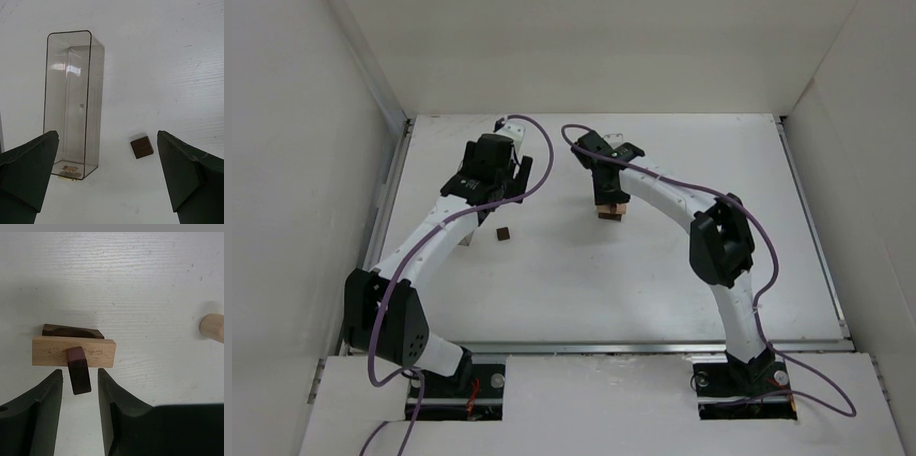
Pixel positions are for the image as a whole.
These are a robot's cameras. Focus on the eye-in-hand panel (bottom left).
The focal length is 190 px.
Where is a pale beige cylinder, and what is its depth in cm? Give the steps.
Location: (218, 328)
Edge pixels: (216, 341), (222, 315)
Apparent size = √((222 - 216)² + (341 - 315)²) = 27 px
Actual size ≈ 3.0 cm
Depth = focal length × actual size / apparent size = 190 × 3.0 / 27 = 21.1 cm
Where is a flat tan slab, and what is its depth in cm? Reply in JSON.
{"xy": [52, 352], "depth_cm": 16.7}
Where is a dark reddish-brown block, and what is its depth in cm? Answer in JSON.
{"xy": [77, 368], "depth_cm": 14.2}
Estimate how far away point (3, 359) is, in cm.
20.7
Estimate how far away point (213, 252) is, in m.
0.20
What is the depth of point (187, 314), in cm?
22.0
